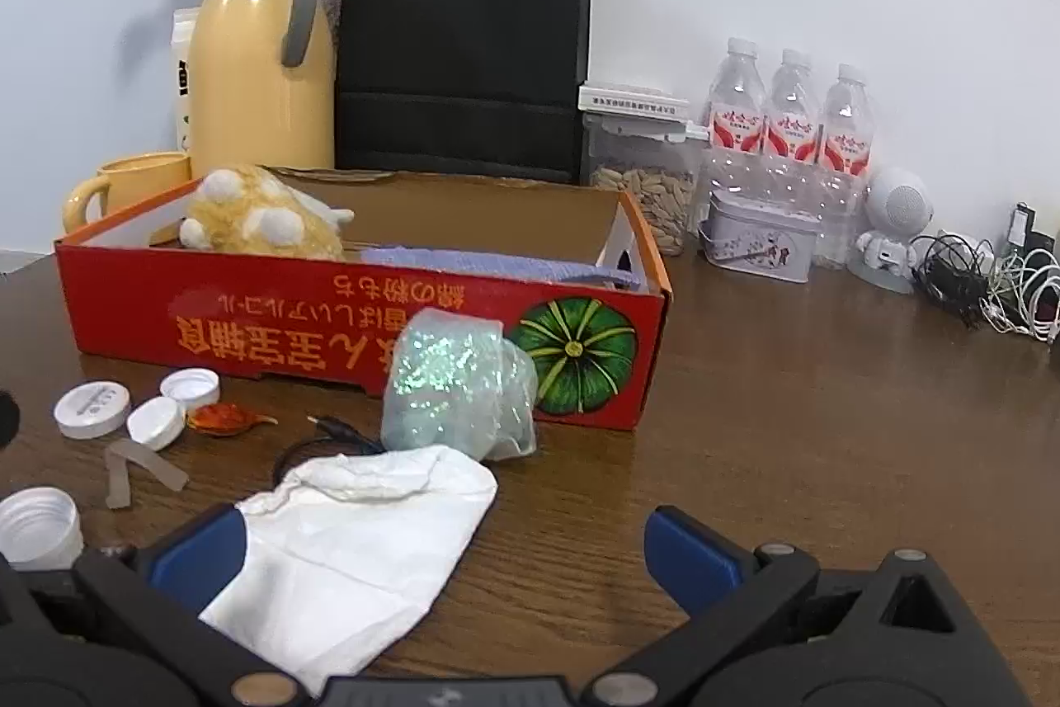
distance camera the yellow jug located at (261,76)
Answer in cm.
roughly 46.6cm

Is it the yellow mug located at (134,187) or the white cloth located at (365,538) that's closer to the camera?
the white cloth

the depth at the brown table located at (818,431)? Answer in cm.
roughly 28.9cm

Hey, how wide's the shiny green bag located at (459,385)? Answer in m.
roughly 0.056m

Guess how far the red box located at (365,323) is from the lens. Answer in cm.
roughly 27.9cm

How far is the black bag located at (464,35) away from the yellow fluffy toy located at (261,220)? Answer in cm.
roughly 36.7cm

